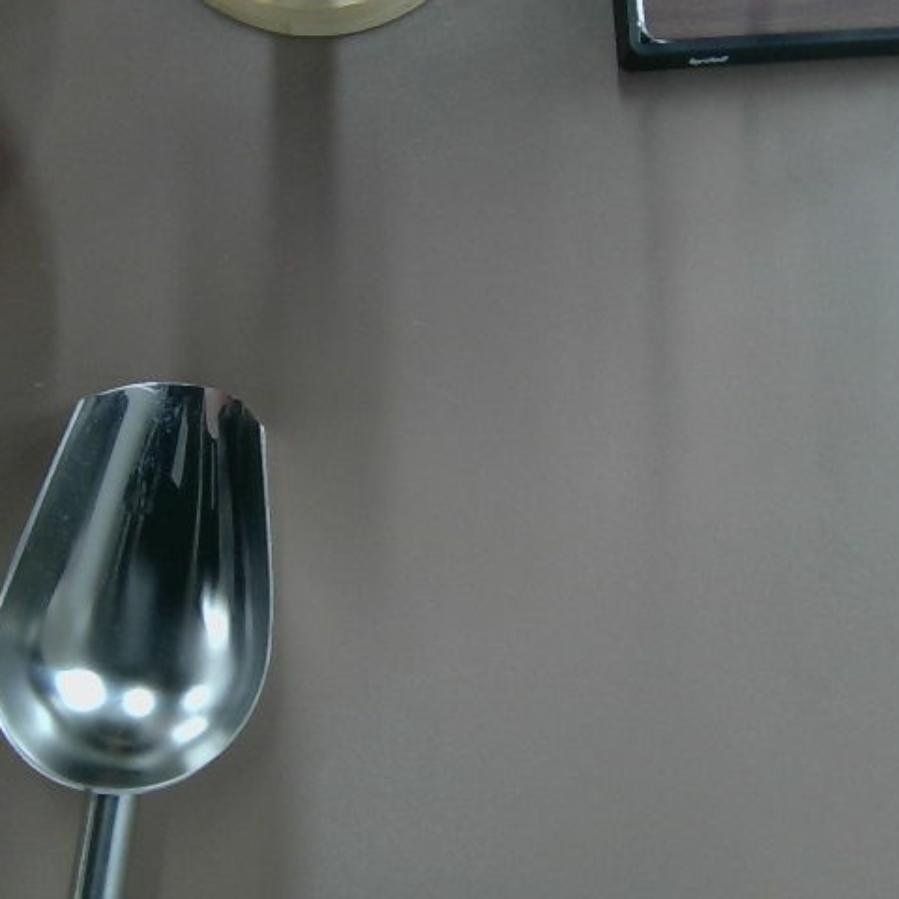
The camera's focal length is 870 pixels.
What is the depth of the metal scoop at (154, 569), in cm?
30.5
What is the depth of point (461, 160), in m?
0.349
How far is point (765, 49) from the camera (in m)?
0.349
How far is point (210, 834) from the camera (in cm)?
34.2
